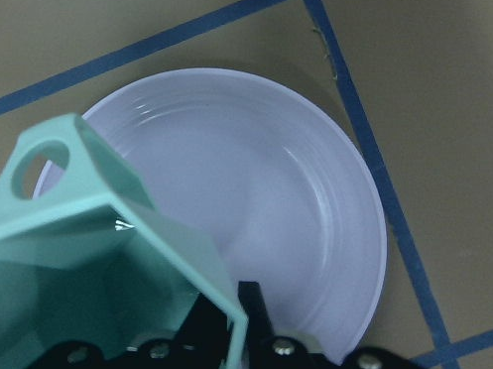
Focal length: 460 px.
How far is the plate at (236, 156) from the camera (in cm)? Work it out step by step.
Actual span ≈ 17.5 cm
Edges: (157, 75), (377, 300)
Apparent span = sqrt((377 - 157)^2 + (300 - 75)^2) = 315 px
Depth = focal length * actual span / apparent span = 460 * 17.5 / 315 = 25.6 cm
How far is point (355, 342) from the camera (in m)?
0.26
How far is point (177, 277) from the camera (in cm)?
23.6
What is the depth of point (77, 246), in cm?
20.9
